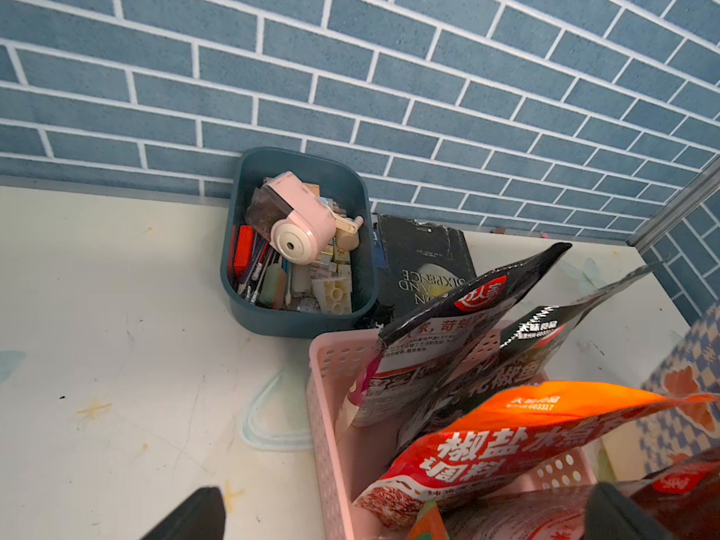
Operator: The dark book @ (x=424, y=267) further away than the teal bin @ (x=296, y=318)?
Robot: Yep.
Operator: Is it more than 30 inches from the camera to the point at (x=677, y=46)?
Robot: Nope.
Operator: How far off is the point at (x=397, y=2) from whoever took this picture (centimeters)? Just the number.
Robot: 40.2
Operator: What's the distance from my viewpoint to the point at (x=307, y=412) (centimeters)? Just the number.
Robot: 39.5
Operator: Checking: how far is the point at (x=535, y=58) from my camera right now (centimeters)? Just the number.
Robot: 46.2
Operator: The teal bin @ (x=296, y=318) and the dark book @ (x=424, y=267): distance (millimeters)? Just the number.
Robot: 206
